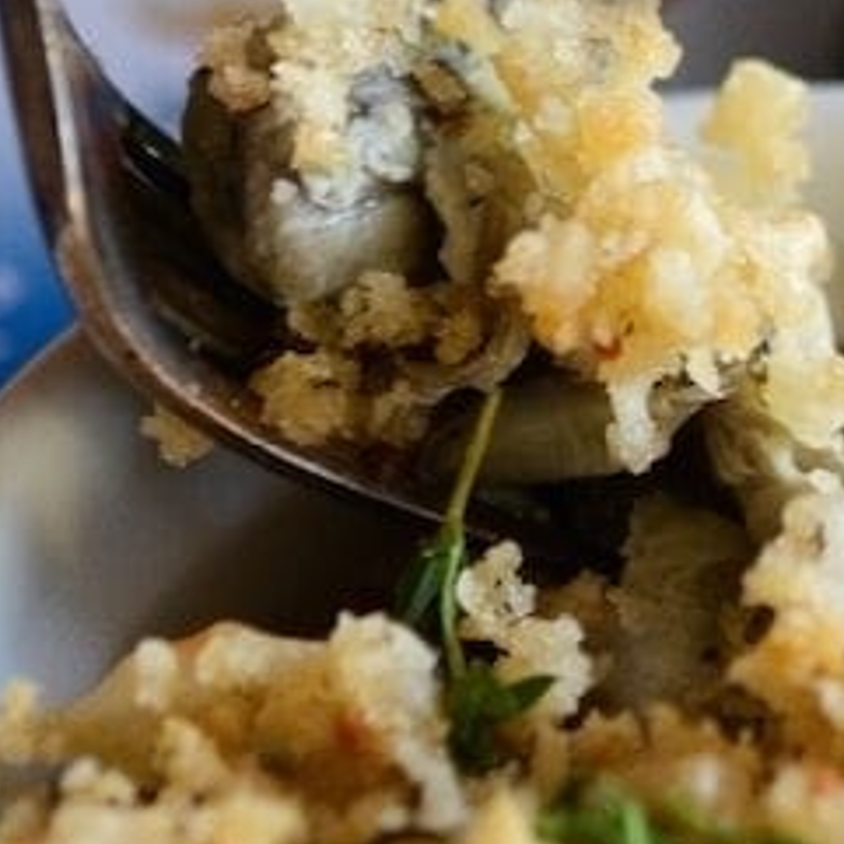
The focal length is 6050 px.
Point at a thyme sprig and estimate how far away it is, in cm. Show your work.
Position in the image: (443, 618)
Edge pixels: (474, 772), (481, 397)
Size in the image = sqrt((481 - 474)^2 + (772 - 397)^2) = 375 px
True size: about 2.0 cm
Distance from the camera = focal length * true size / size in the image = 6050 * 2.0 / 375 = 32.3 cm
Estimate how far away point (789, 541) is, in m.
0.332
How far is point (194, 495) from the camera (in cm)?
35.4
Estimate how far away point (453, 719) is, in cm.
32.9
